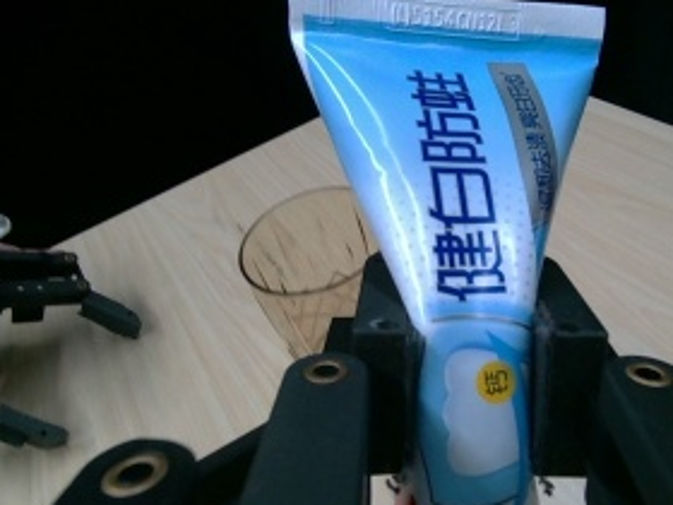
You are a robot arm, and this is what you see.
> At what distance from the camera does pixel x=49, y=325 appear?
Around 0.433 m
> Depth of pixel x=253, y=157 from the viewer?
Around 0.542 m
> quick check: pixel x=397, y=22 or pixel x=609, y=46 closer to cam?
Pixel x=397, y=22
